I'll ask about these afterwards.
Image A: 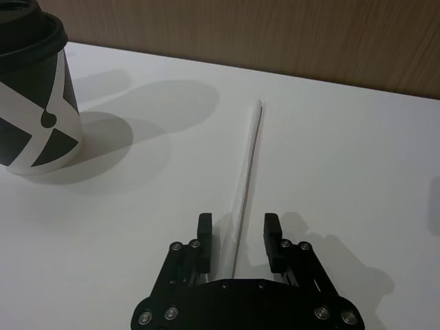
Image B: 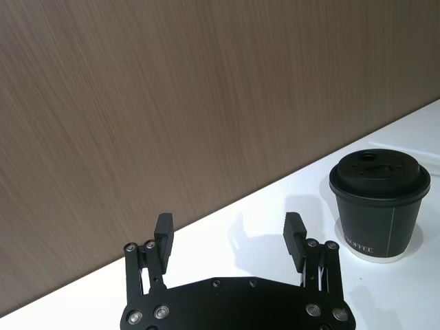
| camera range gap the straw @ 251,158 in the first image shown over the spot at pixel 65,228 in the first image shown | 6 centimeters |
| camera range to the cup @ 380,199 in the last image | 24 centimeters |
